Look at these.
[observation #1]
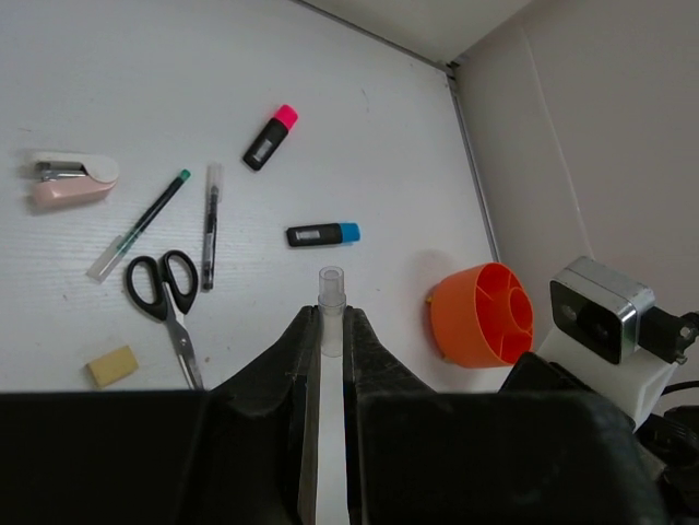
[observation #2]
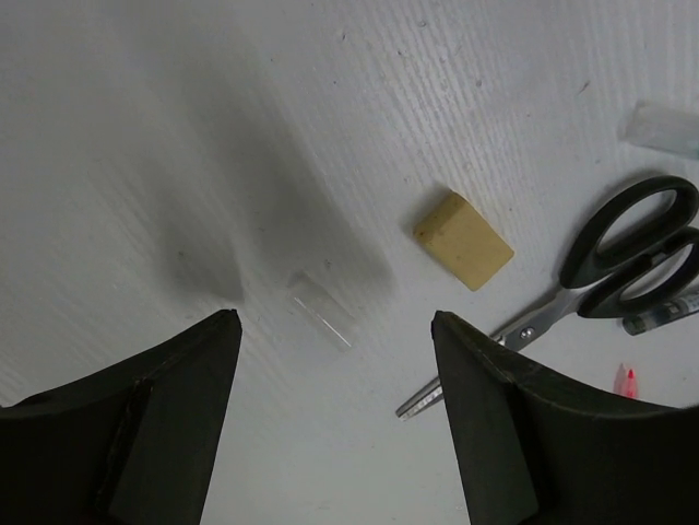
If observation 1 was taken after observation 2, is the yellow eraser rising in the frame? no
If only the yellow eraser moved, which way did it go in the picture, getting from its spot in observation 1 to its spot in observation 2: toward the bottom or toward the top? toward the top
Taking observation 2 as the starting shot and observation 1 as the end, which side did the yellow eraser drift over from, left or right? right
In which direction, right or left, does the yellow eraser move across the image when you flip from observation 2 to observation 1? left
